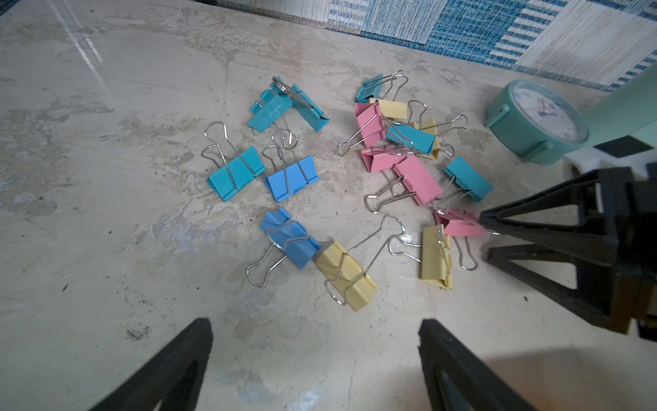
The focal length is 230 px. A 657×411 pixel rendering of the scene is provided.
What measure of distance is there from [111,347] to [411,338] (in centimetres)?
21.1

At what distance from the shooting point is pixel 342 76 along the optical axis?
0.33 meters

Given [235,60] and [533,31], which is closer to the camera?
[235,60]

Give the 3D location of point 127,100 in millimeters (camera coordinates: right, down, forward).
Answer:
(-198, -96, 239)

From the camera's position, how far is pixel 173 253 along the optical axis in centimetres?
18.0

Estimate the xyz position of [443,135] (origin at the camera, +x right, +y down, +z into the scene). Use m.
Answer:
(0.171, -0.081, 0.311)

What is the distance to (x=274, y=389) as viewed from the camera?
0.15m

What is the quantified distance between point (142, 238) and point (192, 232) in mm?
36

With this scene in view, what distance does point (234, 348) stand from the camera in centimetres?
15.9

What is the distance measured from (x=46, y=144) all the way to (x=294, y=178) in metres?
0.22

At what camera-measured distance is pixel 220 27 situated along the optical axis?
0.33 meters

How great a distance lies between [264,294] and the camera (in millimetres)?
179

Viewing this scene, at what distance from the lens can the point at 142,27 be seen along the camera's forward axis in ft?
0.97

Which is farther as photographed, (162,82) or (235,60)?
(235,60)

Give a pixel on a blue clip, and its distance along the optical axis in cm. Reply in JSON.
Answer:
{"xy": [289, 236], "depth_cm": 18.6}

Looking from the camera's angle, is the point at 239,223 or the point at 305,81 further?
the point at 305,81

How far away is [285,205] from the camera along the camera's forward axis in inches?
8.58

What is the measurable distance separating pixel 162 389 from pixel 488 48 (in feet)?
2.06
